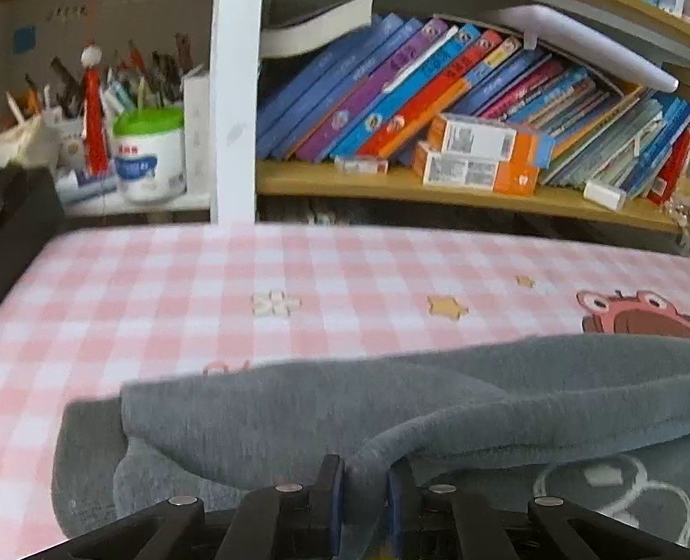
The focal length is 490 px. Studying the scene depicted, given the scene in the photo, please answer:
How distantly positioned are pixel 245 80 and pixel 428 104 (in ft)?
0.72

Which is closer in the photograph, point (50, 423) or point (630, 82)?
point (50, 423)

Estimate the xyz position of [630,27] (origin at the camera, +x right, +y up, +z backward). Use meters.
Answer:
(0.381, 0.368, -0.533)

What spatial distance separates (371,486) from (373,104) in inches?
18.77

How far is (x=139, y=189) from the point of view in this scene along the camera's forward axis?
1.661ft

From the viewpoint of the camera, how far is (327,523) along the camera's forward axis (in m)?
0.09

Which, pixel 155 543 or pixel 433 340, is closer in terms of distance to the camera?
pixel 155 543

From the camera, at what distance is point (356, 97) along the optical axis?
519 mm

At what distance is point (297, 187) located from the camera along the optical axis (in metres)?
0.50

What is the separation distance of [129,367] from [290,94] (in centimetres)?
33.7

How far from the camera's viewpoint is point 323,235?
18.79 inches

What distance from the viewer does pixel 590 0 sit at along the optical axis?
47.8 centimetres

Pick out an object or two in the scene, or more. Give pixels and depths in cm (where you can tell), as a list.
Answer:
- pink checked tablecloth (172, 303): 36.0 cm
- grey garment (565, 395)

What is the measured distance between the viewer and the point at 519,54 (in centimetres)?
52.0

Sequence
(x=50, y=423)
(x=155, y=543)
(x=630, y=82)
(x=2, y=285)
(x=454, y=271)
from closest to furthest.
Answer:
(x=155, y=543)
(x=50, y=423)
(x=2, y=285)
(x=454, y=271)
(x=630, y=82)

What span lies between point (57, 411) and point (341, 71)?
1.390ft

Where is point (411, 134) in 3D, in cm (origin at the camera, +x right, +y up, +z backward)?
(7.2, 16.5, -53.6)

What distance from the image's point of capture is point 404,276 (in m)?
0.43
